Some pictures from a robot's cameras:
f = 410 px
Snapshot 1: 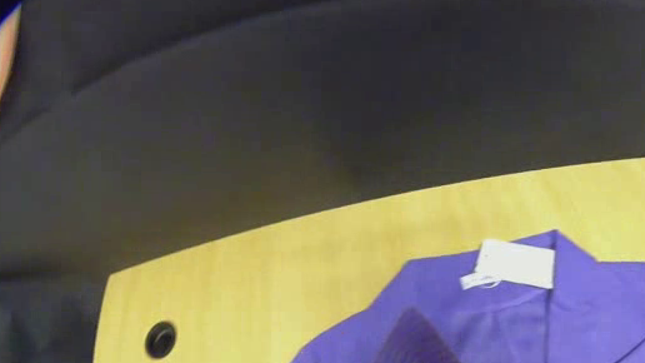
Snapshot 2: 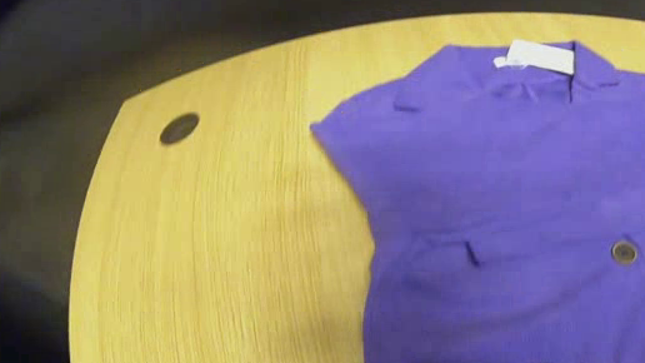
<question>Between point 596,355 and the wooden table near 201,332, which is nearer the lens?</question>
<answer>point 596,355</answer>
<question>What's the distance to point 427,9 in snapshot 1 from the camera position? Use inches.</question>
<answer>11.9</answer>
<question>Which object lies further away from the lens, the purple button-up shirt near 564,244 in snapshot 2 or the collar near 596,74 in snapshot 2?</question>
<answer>collar</answer>
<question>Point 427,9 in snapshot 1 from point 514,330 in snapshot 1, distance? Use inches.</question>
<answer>13.7</answer>
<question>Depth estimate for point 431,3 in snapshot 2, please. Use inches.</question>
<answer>21.2</answer>
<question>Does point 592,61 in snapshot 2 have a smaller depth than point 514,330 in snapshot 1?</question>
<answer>no</answer>
